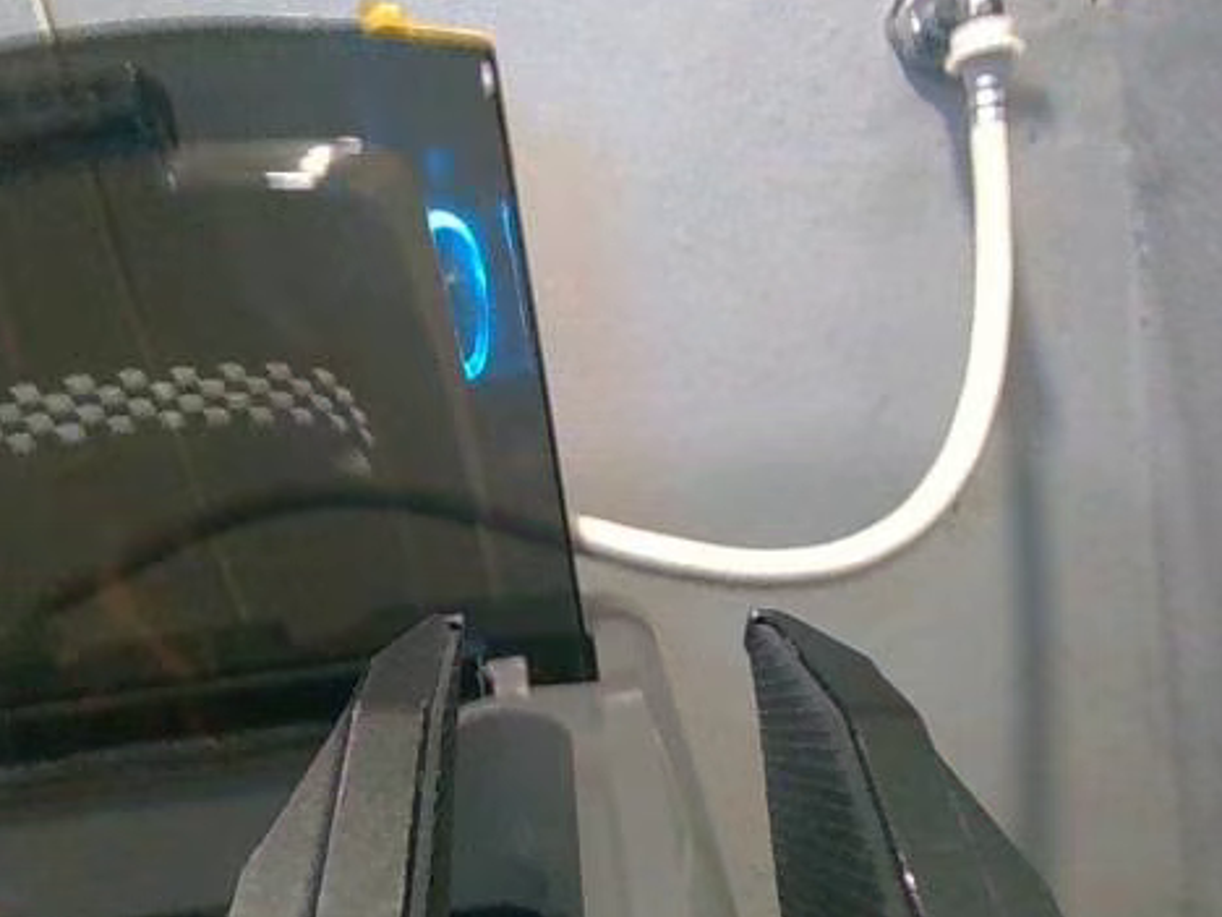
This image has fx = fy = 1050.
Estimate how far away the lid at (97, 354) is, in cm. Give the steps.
Actual span ≈ 27.8 cm
Edge pixels: (71, 39), (127, 703)
Span in pixels = √((127 - 71)² + (703 - 39)²) = 666 px
Depth = focal length × actual span / span in pixels = 1050 × 27.8 / 666 = 43.8 cm
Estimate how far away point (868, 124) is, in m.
0.57
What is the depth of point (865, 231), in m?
0.58
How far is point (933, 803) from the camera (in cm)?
7.9
